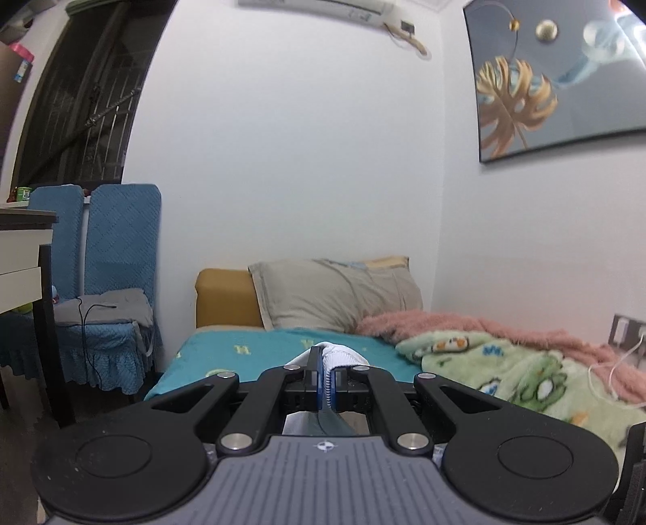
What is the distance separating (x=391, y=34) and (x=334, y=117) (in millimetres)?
703

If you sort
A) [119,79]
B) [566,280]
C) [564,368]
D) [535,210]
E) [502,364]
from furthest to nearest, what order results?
[119,79], [535,210], [566,280], [502,364], [564,368]

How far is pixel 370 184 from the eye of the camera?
51.97 inches

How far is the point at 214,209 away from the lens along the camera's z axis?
3.878ft

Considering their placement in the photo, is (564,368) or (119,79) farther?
(119,79)

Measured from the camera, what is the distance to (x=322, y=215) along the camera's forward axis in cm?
128.7

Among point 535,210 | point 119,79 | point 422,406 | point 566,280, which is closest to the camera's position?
point 422,406

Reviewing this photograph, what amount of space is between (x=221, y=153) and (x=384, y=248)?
848 millimetres

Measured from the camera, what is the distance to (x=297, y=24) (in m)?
1.118

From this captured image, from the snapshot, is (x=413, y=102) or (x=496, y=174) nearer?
(x=496, y=174)

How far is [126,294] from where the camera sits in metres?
1.034

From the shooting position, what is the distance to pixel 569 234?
2.334ft

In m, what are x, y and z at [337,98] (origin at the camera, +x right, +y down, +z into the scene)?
(0.055, -0.857, 1.231)

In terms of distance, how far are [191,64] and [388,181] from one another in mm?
1132

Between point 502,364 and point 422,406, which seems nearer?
point 422,406

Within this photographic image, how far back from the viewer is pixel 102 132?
106.0cm

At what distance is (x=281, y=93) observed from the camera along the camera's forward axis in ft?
3.831

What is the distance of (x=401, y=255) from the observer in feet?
4.505

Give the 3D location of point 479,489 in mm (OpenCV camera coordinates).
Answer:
(28, 39, 40)

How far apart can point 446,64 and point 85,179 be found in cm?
204.0

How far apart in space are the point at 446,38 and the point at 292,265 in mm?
1600

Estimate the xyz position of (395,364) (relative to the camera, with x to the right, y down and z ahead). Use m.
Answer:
(0.204, 0.247, 0.840)

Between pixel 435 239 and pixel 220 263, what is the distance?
103.0 centimetres
